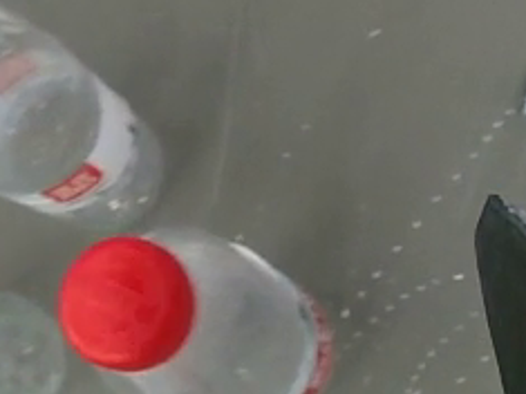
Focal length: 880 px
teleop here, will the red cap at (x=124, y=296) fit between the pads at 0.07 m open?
yes

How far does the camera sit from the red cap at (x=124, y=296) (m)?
roughly 0.205 m

